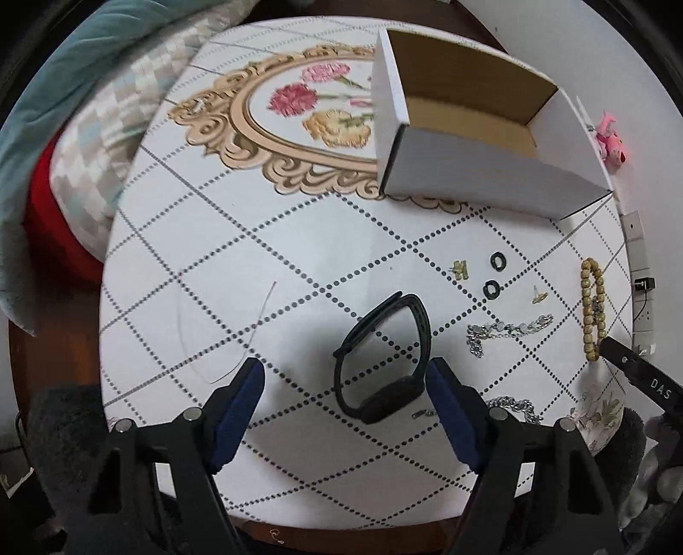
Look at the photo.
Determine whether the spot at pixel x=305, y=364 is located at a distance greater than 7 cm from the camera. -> yes
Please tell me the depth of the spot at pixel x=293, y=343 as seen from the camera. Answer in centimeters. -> 15.8 cm
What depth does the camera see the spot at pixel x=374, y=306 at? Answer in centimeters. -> 16.2 cm
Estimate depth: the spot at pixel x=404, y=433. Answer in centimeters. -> 15.2 cm
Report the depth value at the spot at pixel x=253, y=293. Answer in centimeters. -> 16.1 cm
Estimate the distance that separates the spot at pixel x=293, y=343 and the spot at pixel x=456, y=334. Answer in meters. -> 0.107 m
